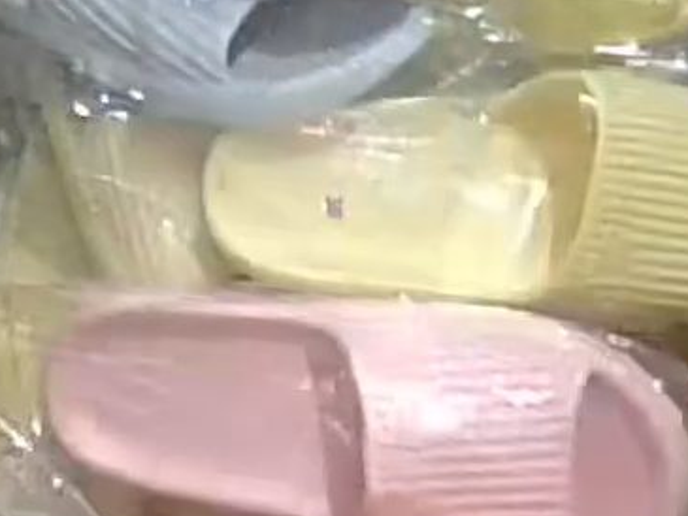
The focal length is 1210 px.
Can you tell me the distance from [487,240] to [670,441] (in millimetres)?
108

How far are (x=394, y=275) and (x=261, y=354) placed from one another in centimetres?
6.3

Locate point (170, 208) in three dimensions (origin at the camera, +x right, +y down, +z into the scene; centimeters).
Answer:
(-7.3, -2.1, 51.3)

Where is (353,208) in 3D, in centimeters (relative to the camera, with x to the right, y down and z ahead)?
(0.4, -2.1, 50.1)

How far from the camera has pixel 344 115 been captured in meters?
0.50

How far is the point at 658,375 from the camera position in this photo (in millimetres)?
461

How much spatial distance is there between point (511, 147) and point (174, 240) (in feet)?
0.48

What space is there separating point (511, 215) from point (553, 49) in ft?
0.23

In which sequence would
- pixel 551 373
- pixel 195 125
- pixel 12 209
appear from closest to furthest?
pixel 551 373 → pixel 195 125 → pixel 12 209

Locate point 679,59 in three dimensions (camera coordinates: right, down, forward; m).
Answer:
(0.144, -0.085, 0.509)

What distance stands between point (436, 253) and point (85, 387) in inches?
5.93

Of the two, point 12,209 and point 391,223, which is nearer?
point 391,223

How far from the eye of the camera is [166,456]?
0.49 m

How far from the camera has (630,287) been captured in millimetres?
492

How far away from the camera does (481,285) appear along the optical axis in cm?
49.2

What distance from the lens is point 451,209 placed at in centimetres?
49.7

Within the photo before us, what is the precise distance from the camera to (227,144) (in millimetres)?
500

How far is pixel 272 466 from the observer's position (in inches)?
19.19

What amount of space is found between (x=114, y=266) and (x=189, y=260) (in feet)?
0.15

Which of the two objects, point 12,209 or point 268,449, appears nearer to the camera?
point 268,449

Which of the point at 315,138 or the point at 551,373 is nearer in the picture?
the point at 551,373

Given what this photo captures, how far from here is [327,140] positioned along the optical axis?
1.643 feet

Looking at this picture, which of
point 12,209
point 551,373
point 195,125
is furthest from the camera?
point 12,209
